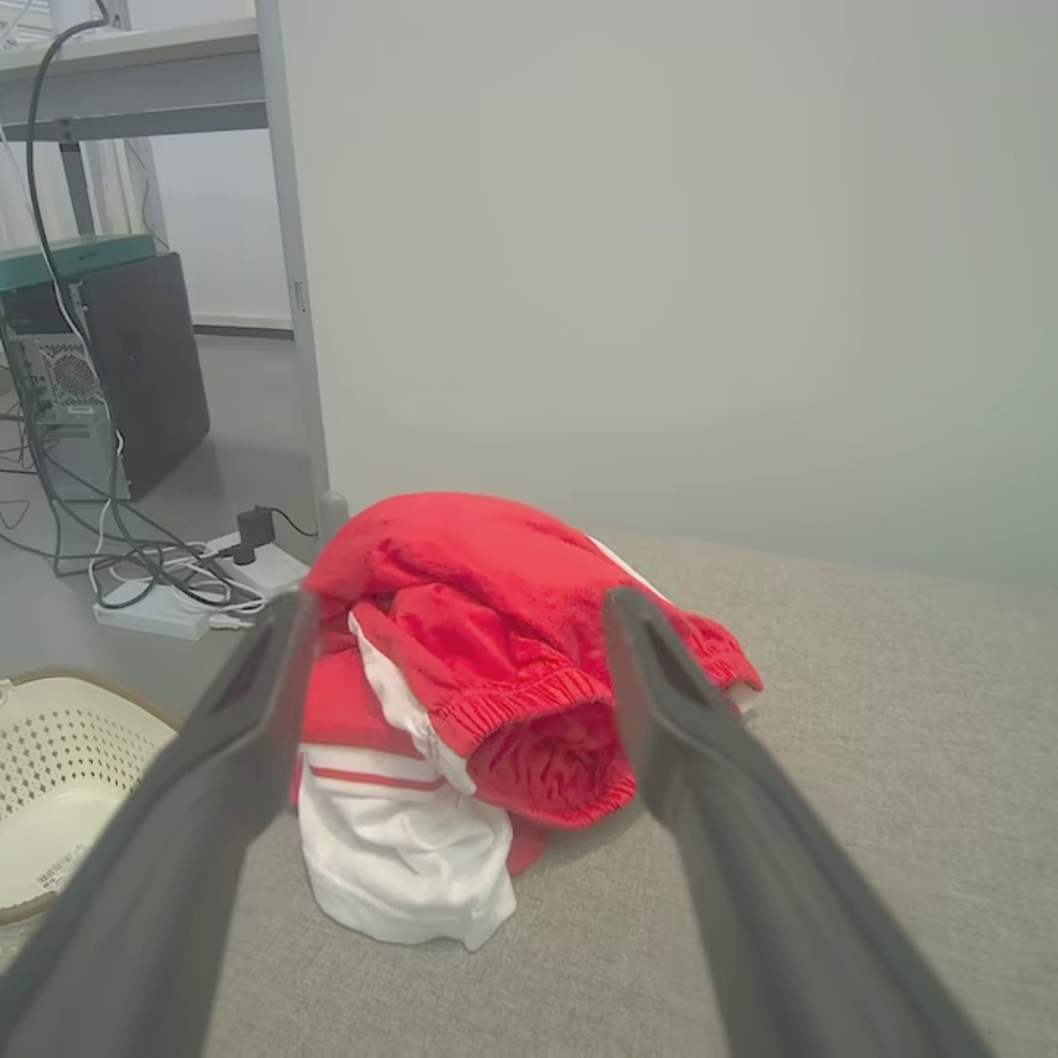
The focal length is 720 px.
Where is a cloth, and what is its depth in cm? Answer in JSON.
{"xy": [460, 739], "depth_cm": 22.9}
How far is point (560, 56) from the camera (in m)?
0.65
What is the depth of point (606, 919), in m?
0.26
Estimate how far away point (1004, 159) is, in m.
0.57
